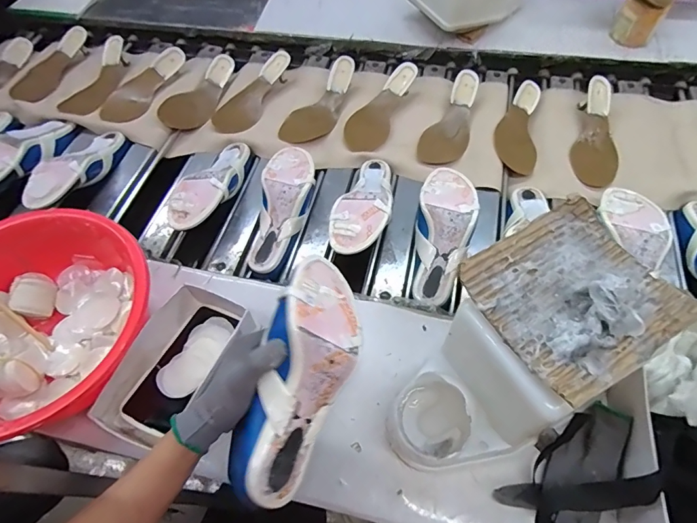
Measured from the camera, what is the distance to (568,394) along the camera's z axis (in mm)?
334

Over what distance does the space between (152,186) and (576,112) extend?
2.747 feet

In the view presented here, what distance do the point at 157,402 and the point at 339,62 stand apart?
28.28 inches

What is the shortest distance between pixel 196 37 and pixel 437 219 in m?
0.822

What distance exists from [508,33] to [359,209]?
0.598m

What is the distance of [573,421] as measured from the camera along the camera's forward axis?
476 mm

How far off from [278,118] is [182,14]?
491 millimetres

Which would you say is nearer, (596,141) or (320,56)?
(596,141)

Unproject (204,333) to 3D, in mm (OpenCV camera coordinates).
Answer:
(-187, 94, 539)

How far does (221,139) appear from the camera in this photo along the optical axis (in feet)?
2.720

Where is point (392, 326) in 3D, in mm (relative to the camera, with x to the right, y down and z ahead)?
(60, 88, 565)

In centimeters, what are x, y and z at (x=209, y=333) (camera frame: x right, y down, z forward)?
(-18.0, 9.3, 54.1)

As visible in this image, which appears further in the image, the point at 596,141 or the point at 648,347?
the point at 596,141

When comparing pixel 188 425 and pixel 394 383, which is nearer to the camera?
pixel 188 425

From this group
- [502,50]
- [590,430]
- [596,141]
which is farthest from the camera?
[502,50]

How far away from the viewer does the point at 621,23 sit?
0.856 metres

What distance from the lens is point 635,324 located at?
14.05 inches

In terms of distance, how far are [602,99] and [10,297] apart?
1028 mm

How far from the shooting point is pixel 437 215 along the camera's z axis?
629 millimetres

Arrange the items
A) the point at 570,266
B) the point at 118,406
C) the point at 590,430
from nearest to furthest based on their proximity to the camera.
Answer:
1. the point at 570,266
2. the point at 590,430
3. the point at 118,406

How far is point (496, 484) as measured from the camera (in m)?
0.457

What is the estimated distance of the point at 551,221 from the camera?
0.432 m

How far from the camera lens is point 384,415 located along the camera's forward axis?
503 millimetres
